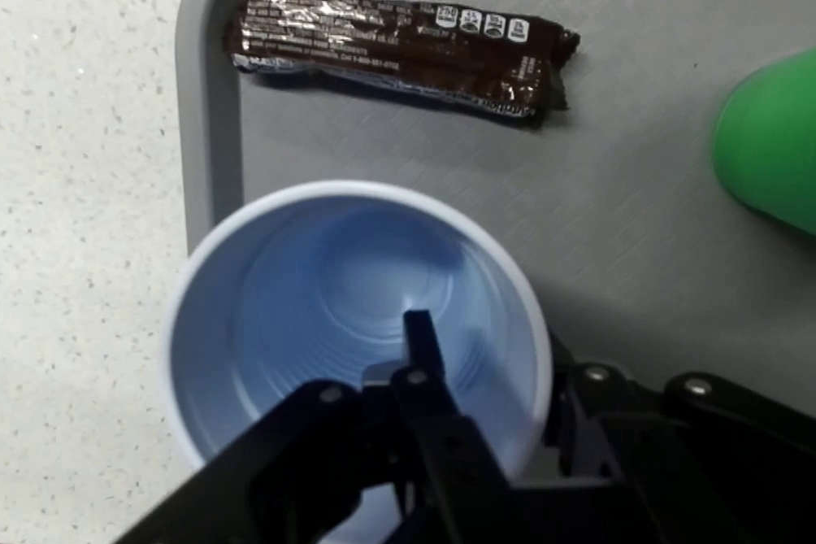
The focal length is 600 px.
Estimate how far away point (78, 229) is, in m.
0.253
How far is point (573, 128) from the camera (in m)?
0.232
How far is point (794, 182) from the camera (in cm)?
18.5
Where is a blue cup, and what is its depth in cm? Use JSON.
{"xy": [286, 328], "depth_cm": 20.3}
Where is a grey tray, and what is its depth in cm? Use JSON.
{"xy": [683, 285], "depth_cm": 24.4}
